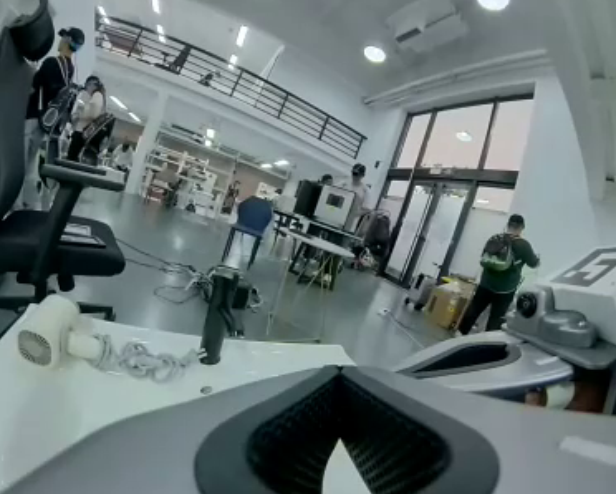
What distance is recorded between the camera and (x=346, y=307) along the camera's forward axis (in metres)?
2.710

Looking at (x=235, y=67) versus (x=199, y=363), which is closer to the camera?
(x=199, y=363)

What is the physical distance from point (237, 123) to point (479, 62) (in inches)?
198.99

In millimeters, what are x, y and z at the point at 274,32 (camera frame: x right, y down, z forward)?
(-874, -4829, 4631)

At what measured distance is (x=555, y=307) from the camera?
0.375ft

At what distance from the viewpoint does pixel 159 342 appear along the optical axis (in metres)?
0.424

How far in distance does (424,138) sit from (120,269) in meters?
6.082

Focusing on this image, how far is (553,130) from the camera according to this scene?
2.461 m

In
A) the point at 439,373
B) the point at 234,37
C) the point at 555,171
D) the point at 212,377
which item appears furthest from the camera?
the point at 234,37

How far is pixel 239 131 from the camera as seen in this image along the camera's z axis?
5313 millimetres

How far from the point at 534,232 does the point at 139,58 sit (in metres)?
7.808

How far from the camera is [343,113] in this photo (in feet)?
19.842

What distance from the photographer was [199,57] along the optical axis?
4.586 m

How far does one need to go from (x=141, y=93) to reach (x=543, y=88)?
24.493 ft

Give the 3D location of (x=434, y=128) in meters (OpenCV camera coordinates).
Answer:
(2.856, -2.750, 4.965)

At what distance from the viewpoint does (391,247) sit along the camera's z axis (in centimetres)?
527.5

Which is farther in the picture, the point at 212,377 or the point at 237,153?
the point at 237,153
